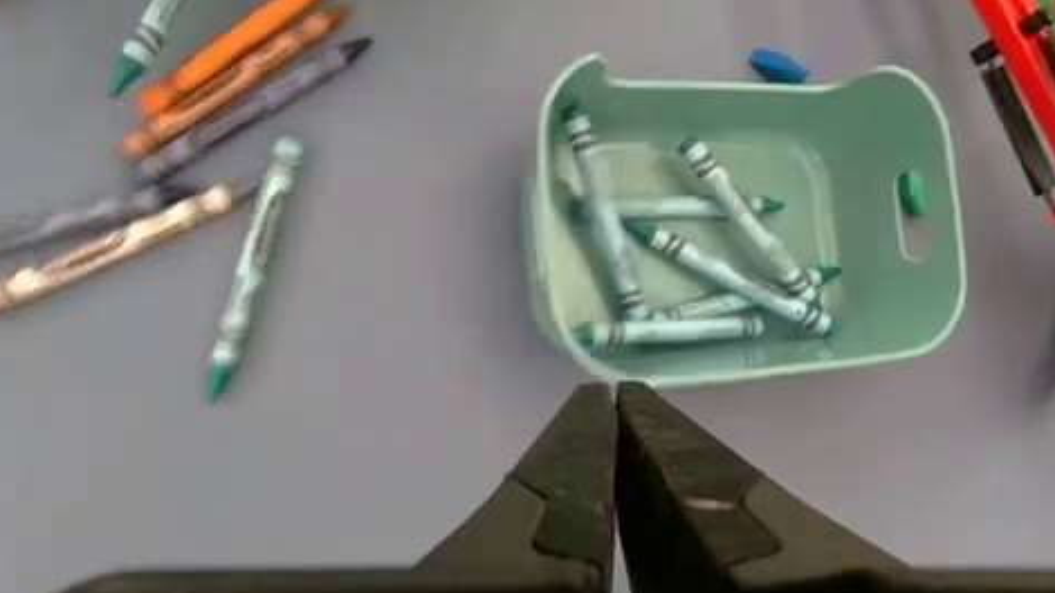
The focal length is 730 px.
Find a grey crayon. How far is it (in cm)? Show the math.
Position in the image: (313, 73)
Edges: (138, 178), (368, 39)
Apparent span = sqrt((368 - 138)^2 + (178 - 39)^2) = 269 px
Physical span: about 9.1 cm
Distance = focal length * physical span / apparent span = 730 * 9.1 / 269 = 24.7 cm
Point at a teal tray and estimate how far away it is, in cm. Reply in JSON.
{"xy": [815, 147], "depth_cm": 30.5}
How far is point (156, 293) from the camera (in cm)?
23.7
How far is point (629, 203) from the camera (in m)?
0.280
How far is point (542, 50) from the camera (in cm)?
28.3
